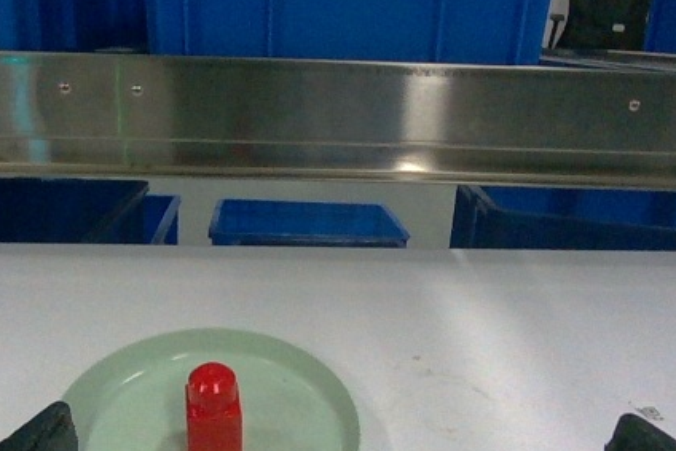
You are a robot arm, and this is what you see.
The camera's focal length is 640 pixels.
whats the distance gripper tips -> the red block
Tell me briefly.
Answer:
Measured from the fingertips, the red block is 24.5 cm away.
